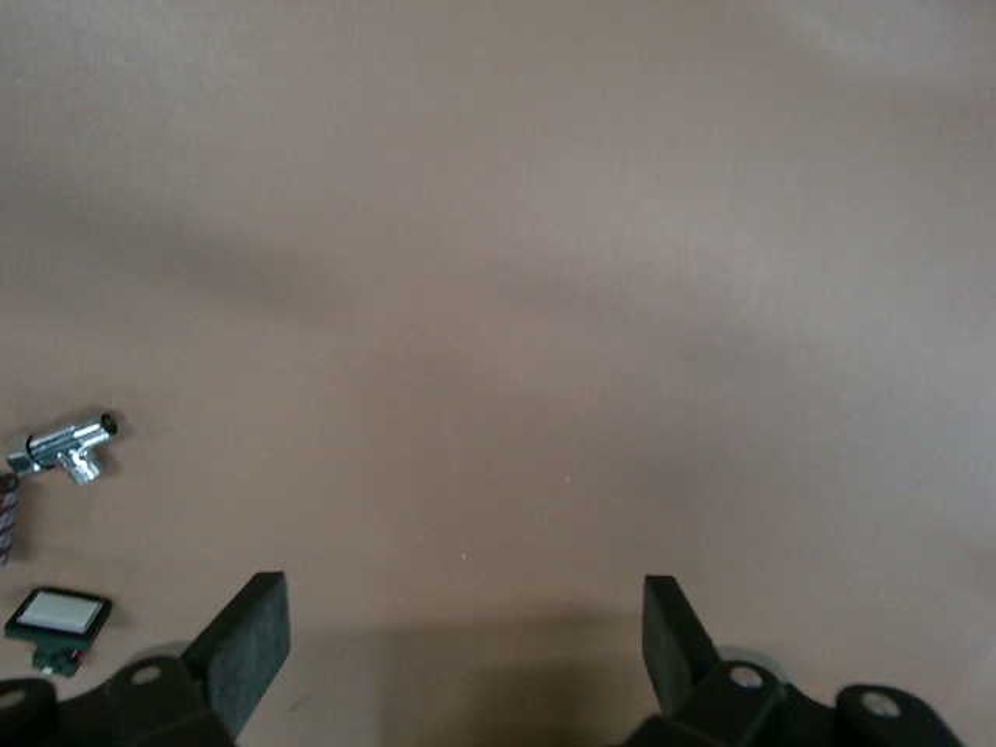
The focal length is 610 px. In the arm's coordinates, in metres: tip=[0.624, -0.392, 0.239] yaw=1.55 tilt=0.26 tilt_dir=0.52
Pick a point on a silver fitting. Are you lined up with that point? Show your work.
Silver fitting: pixel (67, 447)
Spot straight below the gripper: (435, 362)
Error right in the picture ~ -0.226 m
Error up in the picture ~ -0.036 m
Picture right, in the arm's axes = (cos(yaw), sin(yaw)) = (cos(1.55), sin(1.55)) = (0.021, 1.000)
Picture up, in the arm's axes = (-sin(yaw), cos(yaw)) = (-1.000, 0.021)
Move = error right * picture right + error up * picture up = -0.226 * (0.021, 1.000) + (-0.036) * (-1.000, 0.021) = (0.031, -0.227) m
New position = tip + move = (0.624, -0.392) + (0.031, -0.227) = (0.655, -0.619) m
Length of the move = sqrt(0.031**2 + (-0.227)**2) = 0.229 m
Lined up (within 0.02 m)? 0.229 >= 0.02, so no
